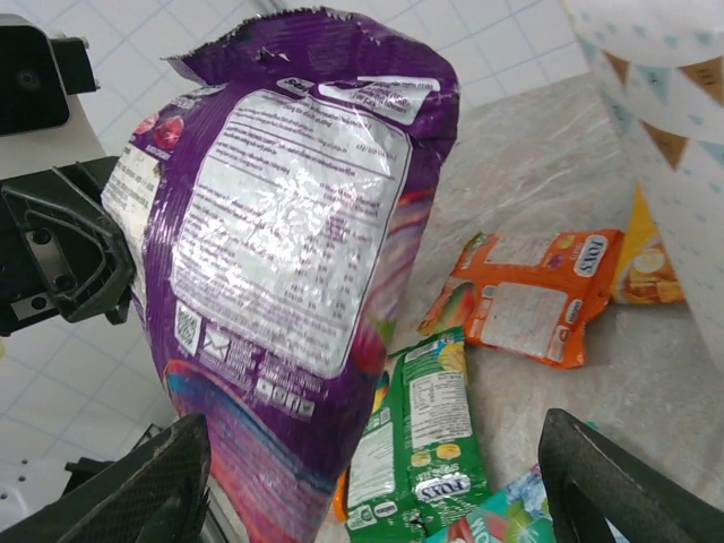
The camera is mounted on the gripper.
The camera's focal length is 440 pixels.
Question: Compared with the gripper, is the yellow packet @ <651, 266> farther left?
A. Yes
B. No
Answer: B. No

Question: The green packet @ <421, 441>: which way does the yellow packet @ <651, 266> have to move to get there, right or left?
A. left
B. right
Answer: A. left

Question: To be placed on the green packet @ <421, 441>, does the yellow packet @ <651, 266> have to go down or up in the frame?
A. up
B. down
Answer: B. down

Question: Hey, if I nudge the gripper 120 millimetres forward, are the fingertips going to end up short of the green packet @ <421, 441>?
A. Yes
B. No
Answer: A. Yes

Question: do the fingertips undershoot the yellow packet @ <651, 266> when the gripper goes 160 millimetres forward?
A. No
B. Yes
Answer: B. Yes

